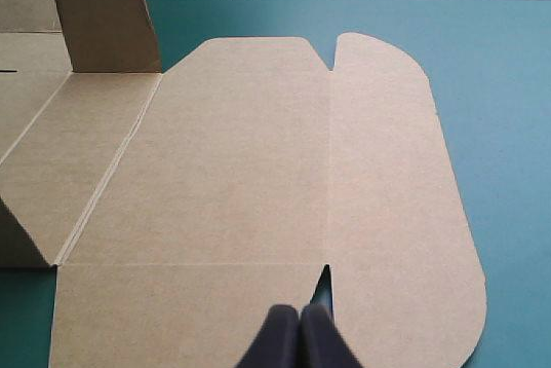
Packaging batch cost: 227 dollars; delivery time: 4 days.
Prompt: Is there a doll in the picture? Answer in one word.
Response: No

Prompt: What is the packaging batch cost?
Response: 227 dollars

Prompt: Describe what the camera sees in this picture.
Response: An unfolded brown cardboard box lies open on a blue-green surface, with crease lines and flaps visible. Some of its panels stand up at the left. The dark tip of what looks like the gripper pokes in at the bottom edge.

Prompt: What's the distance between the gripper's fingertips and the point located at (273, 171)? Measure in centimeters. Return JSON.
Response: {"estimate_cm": 30.5}

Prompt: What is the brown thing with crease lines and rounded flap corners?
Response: It is an unfolded cardboard box.

